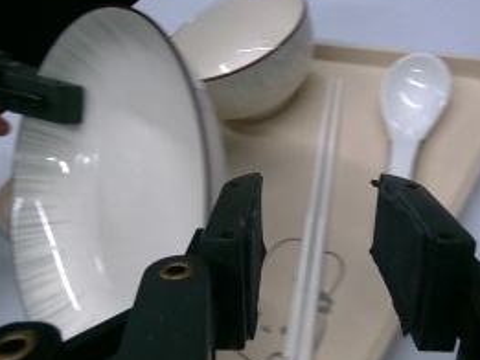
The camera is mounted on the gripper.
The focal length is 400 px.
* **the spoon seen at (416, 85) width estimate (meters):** 0.038
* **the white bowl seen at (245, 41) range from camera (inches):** 13.3
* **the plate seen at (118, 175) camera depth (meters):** 0.223
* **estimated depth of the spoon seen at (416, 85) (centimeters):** 25.6
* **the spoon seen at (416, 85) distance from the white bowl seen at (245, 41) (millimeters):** 155
